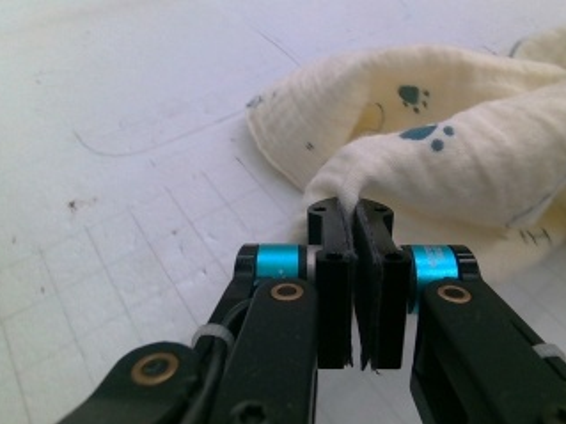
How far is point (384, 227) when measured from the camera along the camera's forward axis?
3.54 inches

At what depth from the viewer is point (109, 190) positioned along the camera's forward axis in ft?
0.631

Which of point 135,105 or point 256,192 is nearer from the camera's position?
point 256,192

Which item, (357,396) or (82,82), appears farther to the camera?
(82,82)

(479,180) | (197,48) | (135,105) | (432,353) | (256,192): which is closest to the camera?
(432,353)

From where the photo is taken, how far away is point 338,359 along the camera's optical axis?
8.2 cm

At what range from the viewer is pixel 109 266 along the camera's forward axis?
16.6 cm

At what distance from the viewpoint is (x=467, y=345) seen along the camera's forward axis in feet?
0.184

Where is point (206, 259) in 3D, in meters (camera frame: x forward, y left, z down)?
(0.169, 0.032, 0.021)

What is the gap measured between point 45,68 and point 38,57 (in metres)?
0.015

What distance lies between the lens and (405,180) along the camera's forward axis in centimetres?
13.0

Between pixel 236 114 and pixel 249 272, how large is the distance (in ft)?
0.535

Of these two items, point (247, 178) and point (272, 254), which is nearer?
point (272, 254)

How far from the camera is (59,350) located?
14.5 cm

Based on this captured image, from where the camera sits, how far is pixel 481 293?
0.068 metres

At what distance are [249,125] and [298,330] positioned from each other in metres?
0.159

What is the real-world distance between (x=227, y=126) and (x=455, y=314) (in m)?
0.182

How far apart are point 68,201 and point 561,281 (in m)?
0.229

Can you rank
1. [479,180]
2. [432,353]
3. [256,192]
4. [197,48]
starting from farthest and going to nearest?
[197,48], [256,192], [479,180], [432,353]

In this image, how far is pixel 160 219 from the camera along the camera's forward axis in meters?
0.182

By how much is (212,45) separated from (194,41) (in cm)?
1.4

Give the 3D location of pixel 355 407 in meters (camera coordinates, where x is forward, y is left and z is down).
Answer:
(0.132, -0.025, 0.068)

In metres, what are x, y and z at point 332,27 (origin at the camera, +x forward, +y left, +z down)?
(0.295, -0.039, -0.143)
